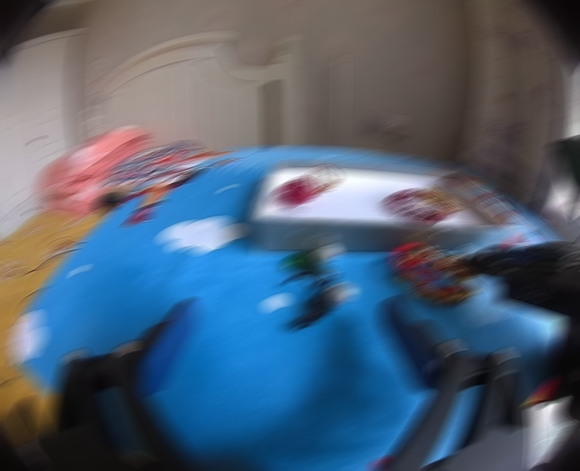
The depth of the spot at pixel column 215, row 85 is 75.0 centimetres.
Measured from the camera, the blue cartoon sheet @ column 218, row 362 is 10.6 centimetres away.
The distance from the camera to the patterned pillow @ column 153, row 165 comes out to 57.1 centimetres.
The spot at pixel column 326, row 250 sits 17.3 centimetres from the camera.
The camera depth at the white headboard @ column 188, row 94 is 78.8 centimetres.
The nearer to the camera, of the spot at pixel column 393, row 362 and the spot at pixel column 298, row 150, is the spot at pixel column 393, row 362.
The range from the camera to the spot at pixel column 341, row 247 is 18.1 centimetres.
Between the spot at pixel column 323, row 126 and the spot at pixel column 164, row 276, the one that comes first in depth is the spot at pixel column 164, row 276.
